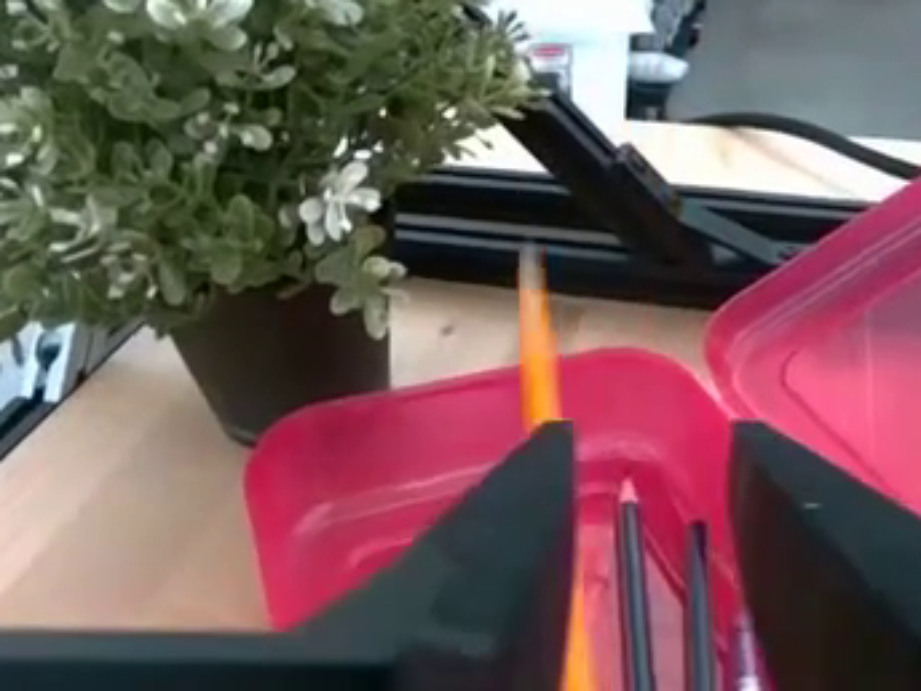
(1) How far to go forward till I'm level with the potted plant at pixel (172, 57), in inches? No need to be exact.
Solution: 4 inches.
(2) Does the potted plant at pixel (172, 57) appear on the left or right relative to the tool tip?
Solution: Left.
